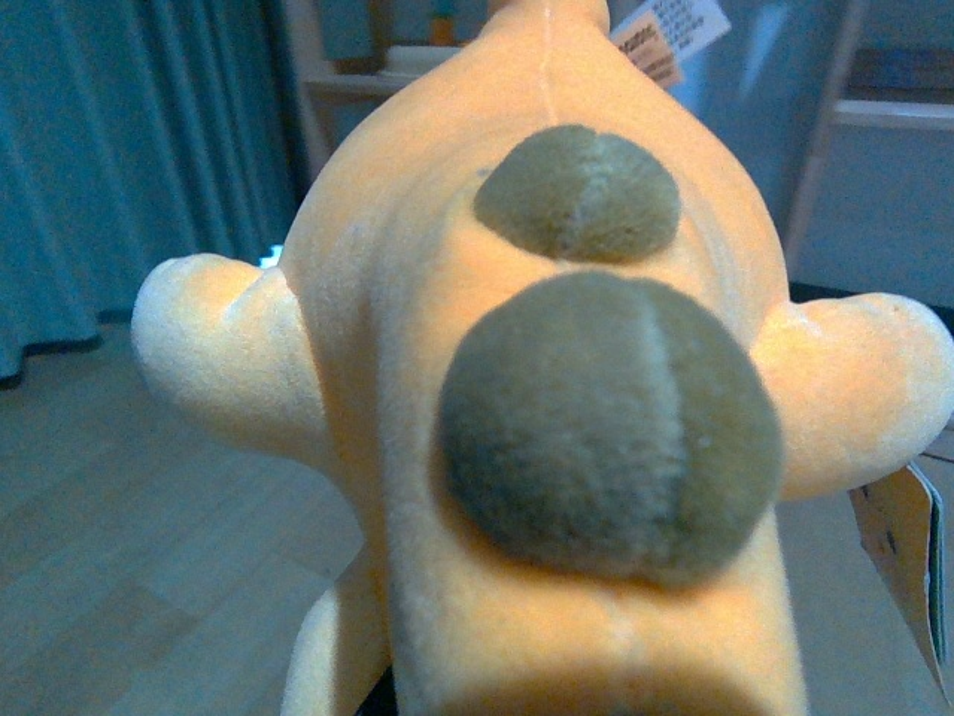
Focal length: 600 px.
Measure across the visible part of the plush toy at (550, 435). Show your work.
Physical size: about 11.9 cm
Edge pixels: (301, 632), (780, 254)
Size in pixels = sqrt((780 - 301)^2 + (632 - 254)^2) = 610 px
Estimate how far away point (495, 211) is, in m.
0.07
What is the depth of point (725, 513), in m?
0.05
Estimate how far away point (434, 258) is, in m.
0.07
